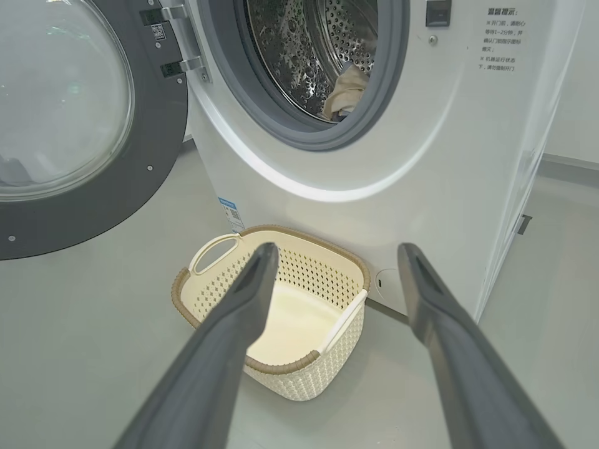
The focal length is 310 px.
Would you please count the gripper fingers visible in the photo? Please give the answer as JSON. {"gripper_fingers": 2}
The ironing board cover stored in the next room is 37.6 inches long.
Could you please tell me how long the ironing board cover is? The ironing board cover is 37.6 inches long.
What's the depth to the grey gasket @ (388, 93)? around 35.5 cm
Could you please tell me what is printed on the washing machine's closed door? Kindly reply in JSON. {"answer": null, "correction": "The washing machine's door is open, not closed."}
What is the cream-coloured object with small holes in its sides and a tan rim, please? A laundry basket
